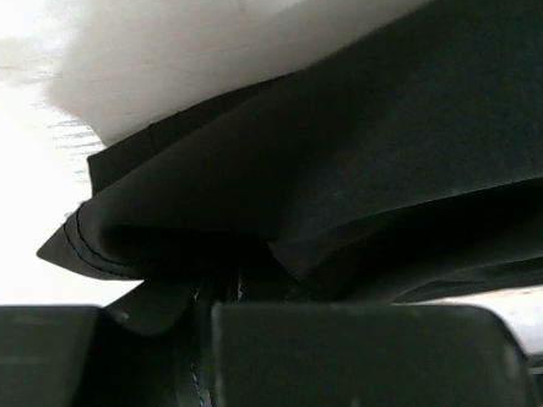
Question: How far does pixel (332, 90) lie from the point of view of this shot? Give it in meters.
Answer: ~0.089 meters.

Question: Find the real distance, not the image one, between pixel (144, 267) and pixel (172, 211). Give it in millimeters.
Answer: ~22 millimeters.

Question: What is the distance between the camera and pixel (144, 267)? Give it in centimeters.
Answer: ~12.7 centimeters.

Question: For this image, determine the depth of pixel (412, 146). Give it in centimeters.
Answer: ~10.2 centimeters.

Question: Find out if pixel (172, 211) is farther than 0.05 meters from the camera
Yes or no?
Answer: Yes.

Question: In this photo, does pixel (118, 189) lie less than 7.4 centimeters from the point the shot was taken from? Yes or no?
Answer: No.

